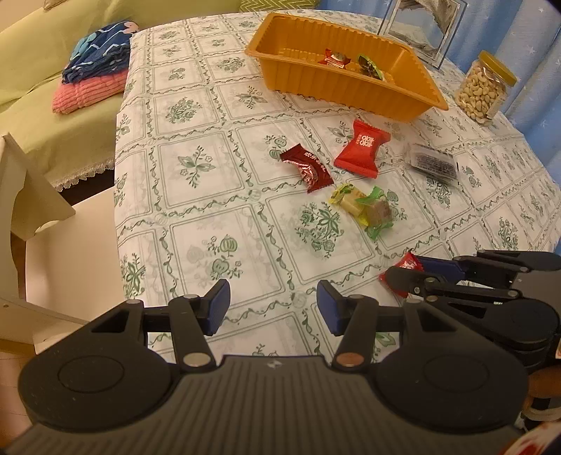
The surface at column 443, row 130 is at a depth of 33.4 cm.
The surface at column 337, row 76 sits 27.4 cm from the camera.
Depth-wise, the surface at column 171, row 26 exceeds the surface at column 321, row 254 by 22.4 cm.
